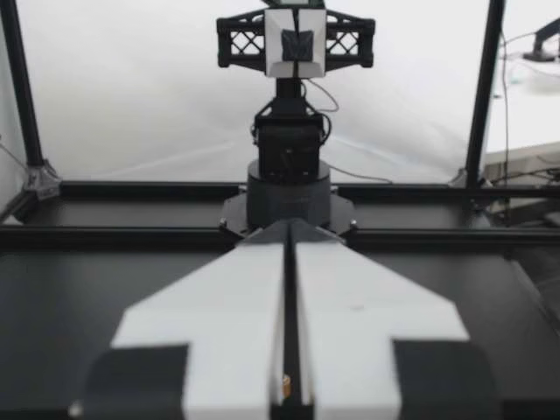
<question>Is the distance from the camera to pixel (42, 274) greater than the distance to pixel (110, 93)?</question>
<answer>no</answer>
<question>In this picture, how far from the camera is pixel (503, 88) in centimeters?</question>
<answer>119.5 cm</answer>
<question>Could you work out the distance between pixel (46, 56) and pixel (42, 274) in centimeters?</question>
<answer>35.9 cm</answer>
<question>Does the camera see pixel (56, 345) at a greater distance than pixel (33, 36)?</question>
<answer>no</answer>
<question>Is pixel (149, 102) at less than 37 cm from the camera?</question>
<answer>no</answer>
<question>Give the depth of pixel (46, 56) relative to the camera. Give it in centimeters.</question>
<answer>85.7 cm</answer>
